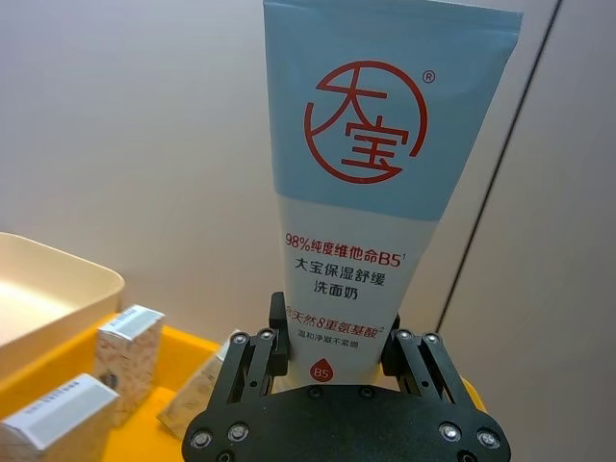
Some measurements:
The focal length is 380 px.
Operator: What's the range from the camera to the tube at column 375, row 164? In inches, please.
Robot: 4.0
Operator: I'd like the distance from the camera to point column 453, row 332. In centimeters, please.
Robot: 43.2
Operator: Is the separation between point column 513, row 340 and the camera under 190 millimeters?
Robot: no
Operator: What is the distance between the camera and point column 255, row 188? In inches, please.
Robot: 17.8
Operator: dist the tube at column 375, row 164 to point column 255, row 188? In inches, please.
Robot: 14.2
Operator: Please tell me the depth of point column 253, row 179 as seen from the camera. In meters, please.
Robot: 0.452
